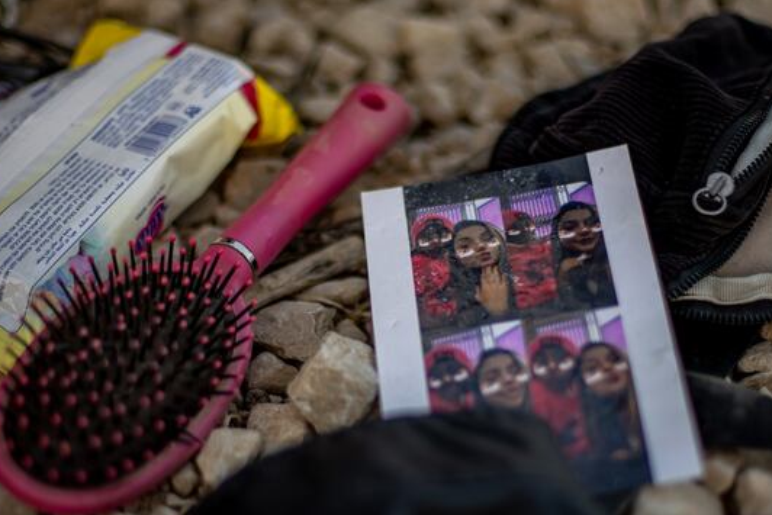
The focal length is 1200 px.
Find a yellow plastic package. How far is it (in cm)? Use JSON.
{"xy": [260, 96], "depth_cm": 51.3}
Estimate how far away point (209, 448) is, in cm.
41.7
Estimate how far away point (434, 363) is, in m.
0.432
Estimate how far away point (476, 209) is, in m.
0.464
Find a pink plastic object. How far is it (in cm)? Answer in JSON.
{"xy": [266, 242], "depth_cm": 46.4}
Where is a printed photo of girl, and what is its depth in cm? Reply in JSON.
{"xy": [534, 312], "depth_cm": 43.6}
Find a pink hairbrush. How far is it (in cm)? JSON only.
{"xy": [161, 338], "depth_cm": 40.2}
